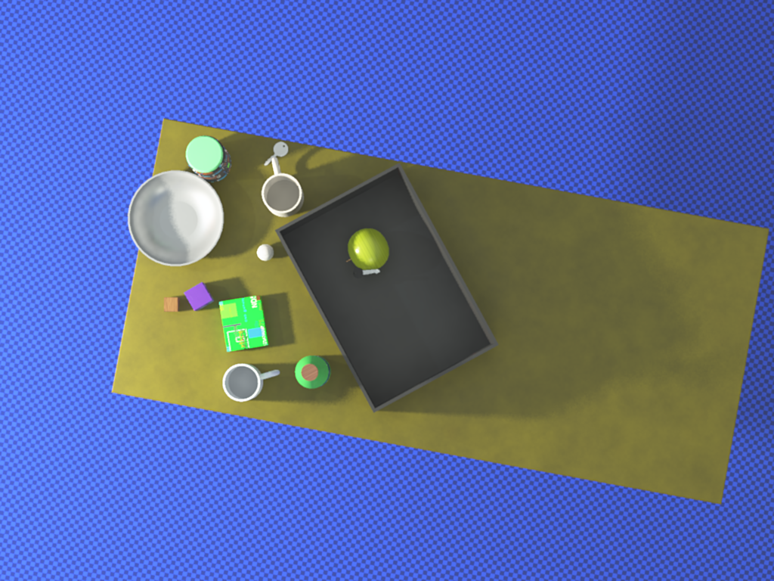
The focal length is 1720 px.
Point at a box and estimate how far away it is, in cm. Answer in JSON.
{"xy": [243, 323], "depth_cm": 323.9}
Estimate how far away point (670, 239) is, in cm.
327.2
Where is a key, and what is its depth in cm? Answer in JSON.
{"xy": [362, 272], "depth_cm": 321.4}
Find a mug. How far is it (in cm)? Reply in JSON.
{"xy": [282, 193], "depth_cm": 327.2}
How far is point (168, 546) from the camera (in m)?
4.04
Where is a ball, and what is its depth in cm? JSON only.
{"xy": [265, 252], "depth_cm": 324.0}
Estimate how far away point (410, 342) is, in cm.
326.1
